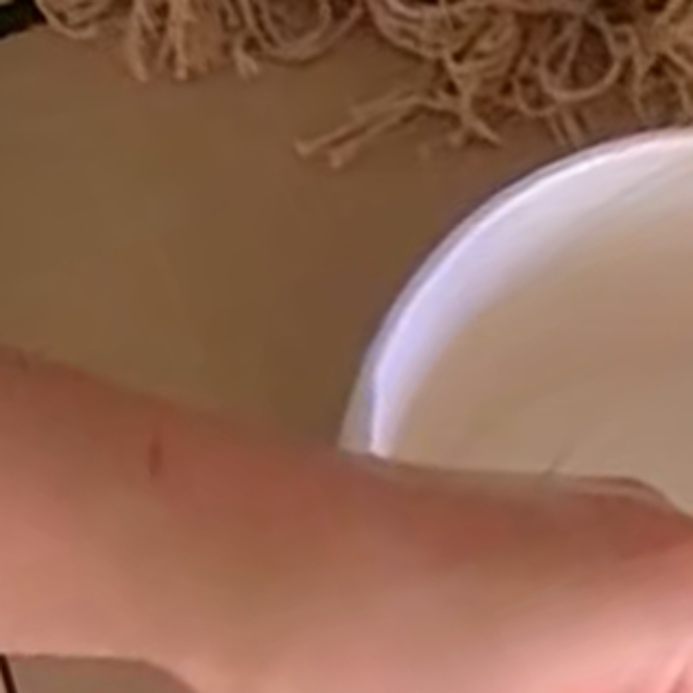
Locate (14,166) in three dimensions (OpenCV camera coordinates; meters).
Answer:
(-0.095, -0.052, 0.497)

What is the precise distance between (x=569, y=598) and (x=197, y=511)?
5.7 centimetres

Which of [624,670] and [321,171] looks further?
[321,171]

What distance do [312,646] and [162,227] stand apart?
0.831 feet

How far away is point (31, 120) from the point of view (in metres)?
0.495

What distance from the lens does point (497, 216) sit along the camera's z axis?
33.7 cm

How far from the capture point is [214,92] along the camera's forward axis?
1.601 ft

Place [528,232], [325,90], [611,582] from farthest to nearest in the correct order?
[325,90], [528,232], [611,582]

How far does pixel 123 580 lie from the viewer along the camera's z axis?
267 mm

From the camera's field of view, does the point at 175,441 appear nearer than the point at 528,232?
Yes

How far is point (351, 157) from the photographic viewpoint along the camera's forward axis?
485mm

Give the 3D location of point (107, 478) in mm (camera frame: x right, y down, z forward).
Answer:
(-37, 20, 274)

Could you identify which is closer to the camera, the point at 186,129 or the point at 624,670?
the point at 624,670

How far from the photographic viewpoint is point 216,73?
0.487 m

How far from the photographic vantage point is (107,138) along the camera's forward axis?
492mm

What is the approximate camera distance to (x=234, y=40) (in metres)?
0.484

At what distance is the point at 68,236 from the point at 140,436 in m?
0.227

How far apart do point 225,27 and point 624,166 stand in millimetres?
175

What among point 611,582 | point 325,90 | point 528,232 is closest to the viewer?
point 611,582

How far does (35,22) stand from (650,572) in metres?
0.300

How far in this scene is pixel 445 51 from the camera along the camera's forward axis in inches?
18.60

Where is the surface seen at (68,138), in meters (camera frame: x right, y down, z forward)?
(-0.079, -0.059, 0.494)

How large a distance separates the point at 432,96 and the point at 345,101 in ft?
0.081
